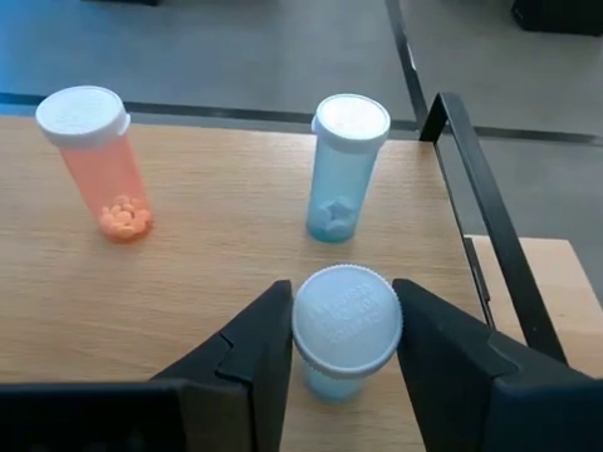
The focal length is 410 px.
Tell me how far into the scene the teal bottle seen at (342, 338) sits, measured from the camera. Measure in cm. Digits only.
9.5
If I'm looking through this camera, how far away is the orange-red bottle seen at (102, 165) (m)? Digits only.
0.143
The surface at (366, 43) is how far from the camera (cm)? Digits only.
234.7
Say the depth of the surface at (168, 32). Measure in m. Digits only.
2.252
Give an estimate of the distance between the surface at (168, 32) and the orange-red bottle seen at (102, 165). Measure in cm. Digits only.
244.8
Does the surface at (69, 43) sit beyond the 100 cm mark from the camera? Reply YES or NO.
YES
